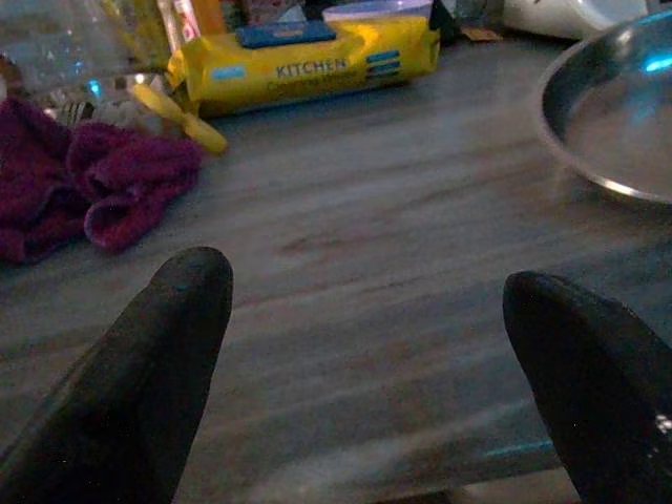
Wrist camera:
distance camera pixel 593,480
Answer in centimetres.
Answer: 6.9 centimetres.
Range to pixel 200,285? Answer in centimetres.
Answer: 8.1 centimetres.
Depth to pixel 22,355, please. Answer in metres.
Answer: 0.163 metres.
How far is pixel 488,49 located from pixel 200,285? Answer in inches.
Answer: 21.0 inches.
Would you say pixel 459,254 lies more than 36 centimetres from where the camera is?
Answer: No.
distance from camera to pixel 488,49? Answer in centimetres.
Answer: 50.6 centimetres.
